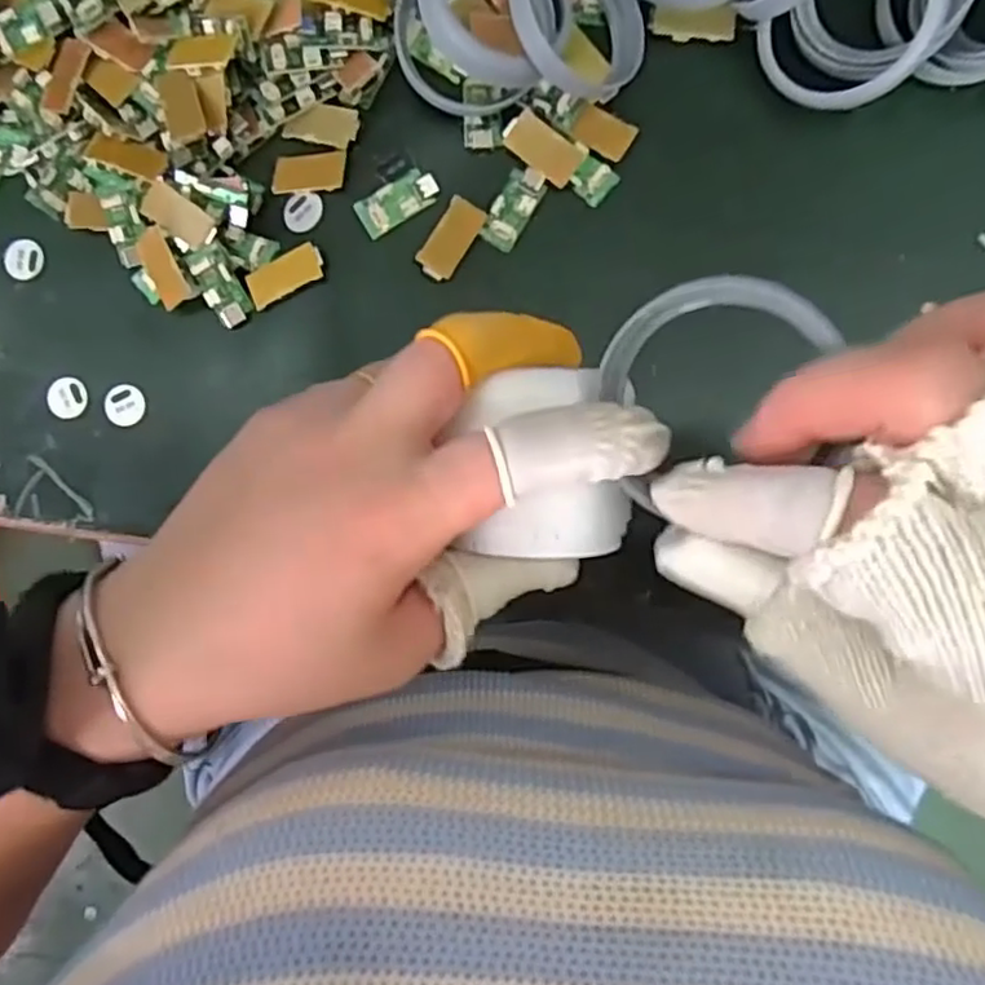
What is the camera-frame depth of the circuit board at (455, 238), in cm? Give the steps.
Edges: (472, 203), (426, 276)
Real span across the line of sight ≈ 3.4 cm
Span in the image = √((472 − 426)² + (276 − 203)²) = 86 px
Focal length ≈ 800 px
Depth = focal length × real span ÷ span in the image = 800 × 3.4 ÷ 86 = 31.6 cm
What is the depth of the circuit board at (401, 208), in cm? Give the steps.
Edges: (361, 224), (434, 178)
Real span across the line of sight ≈ 3.4 cm
Span in the image = √((434 − 361)² + (224 − 178)²) = 86 px
Depth = focal length × real span ÷ span in the image = 800 × 3.4 ÷ 86 = 31.6 cm
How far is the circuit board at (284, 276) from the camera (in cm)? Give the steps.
Edges: (249, 294), (321, 255)
Real span across the line of sight ≈ 3.3 cm
Span in the image = √((321 − 249)² + (294 − 255)²) = 82 px
Depth = focal length × real span ÷ span in the image = 800 × 3.3 ÷ 82 = 32.2 cm
